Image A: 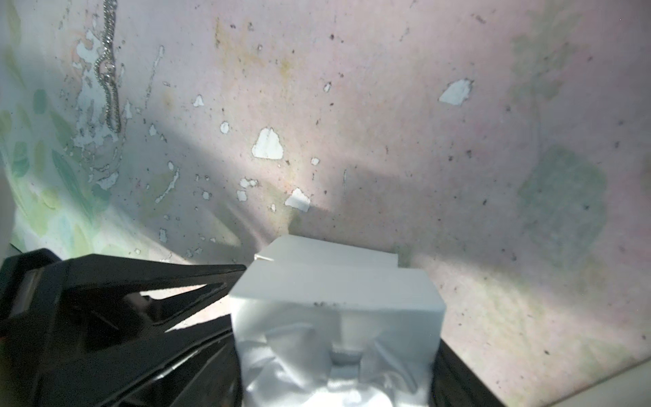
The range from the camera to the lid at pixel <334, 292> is 0.07 m.
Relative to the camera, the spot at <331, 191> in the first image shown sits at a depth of 0.13 m.
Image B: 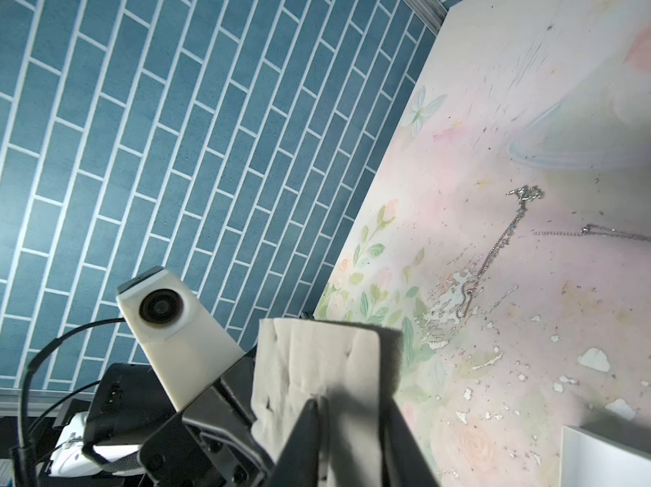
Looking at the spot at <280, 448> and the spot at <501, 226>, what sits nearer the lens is the spot at <280, 448>.
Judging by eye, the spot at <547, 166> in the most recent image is 0.30 m from the camera.
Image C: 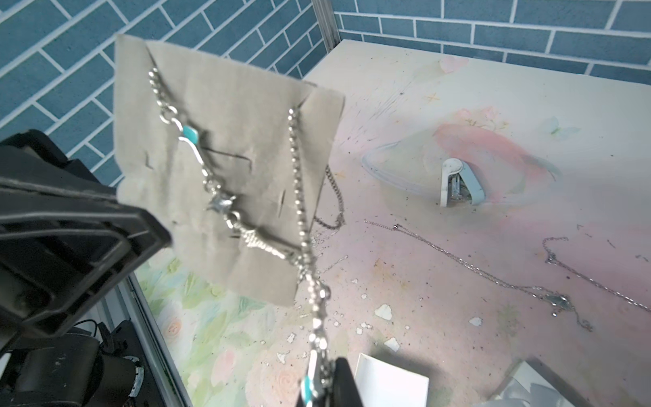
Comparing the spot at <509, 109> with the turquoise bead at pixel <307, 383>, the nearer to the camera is the turquoise bead at pixel <307, 383>.
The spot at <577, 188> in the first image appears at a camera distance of 0.10 m.
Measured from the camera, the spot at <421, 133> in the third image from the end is 0.11 m away.
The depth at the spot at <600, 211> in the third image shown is 0.33 m.
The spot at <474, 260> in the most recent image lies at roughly 0.34 m from the camera.
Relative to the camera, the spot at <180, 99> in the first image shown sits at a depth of 0.15 m.
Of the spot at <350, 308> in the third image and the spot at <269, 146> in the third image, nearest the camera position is the spot at <269, 146> in the third image.
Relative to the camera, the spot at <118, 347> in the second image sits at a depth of 0.60 m.
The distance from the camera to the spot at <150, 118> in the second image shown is 0.52 m.
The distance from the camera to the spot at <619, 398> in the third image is 0.24 m.
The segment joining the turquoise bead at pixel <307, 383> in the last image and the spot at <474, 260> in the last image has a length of 0.32 m.
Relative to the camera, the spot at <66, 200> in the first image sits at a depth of 0.22 m.
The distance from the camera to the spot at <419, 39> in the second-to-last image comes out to 0.63 m.
